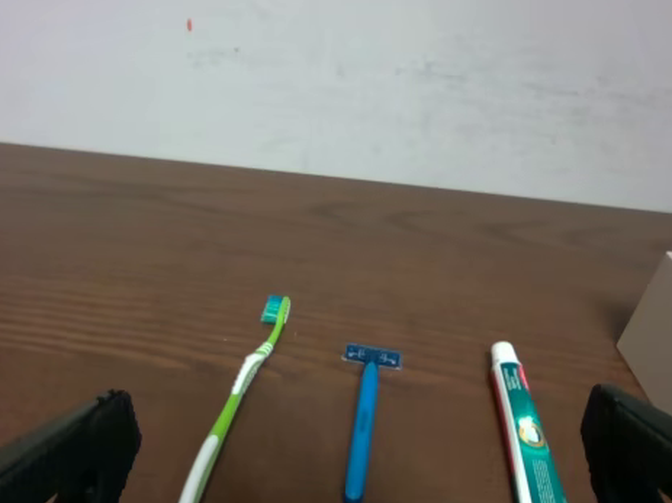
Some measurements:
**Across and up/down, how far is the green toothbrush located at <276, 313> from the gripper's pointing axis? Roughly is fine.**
The in-plane displacement from the gripper axis to the green toothbrush located at <276, 313> amounts to 6 cm to the left and 13 cm down.

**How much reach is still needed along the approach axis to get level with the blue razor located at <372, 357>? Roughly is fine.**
19 cm ahead.

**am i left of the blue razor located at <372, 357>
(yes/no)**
Yes

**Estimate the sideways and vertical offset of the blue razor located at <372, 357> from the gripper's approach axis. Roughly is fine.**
To line the gripper up with the blue razor located at <372, 357> in its own frame, it should move 2 cm to the right and 14 cm down.

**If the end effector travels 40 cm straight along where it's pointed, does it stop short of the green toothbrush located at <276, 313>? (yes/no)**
No

